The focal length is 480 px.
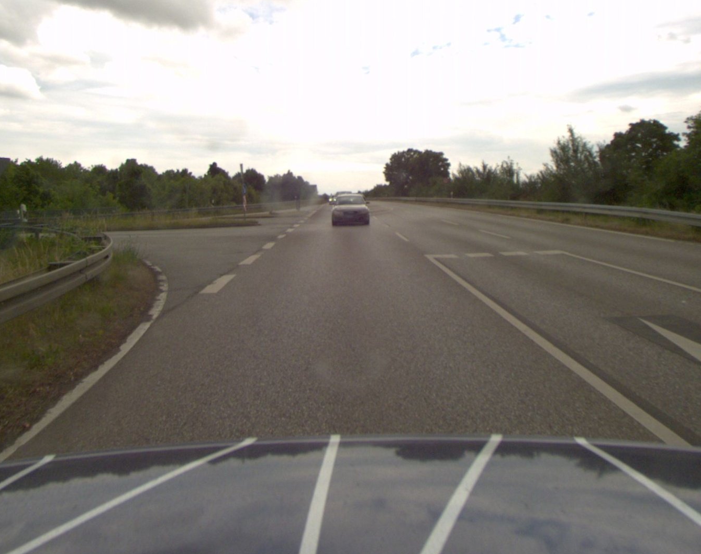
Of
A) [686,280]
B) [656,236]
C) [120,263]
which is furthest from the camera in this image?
[656,236]

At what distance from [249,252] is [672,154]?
48.8 metres

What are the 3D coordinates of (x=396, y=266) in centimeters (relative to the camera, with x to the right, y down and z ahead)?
(97, -27, 1055)

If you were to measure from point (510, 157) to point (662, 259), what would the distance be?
24.3m

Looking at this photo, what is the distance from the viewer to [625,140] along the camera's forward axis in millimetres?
51630

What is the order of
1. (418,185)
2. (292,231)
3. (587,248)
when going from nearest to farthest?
(587,248) < (292,231) < (418,185)

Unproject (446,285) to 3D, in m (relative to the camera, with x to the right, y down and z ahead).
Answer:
(1.61, 0.11, 8.31)

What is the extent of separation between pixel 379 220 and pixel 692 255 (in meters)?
15.9

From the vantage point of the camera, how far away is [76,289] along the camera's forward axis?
5.91 m

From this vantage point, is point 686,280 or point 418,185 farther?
point 418,185

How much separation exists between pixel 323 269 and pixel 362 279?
1472 mm

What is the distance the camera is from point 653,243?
12953mm

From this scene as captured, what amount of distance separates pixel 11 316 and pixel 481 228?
1682 centimetres

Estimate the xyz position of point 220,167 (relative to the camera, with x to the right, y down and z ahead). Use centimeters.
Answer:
(-2117, -1756, 7431)

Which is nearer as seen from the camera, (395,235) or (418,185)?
(395,235)

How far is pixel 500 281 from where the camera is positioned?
866cm

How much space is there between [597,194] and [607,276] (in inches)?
568

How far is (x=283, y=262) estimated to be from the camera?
1150 centimetres

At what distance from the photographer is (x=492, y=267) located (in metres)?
10.1

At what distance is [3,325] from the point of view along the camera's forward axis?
14.2 feet

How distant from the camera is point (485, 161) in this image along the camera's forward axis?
43335mm

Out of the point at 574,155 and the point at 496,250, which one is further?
the point at 574,155

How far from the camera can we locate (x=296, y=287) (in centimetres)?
851
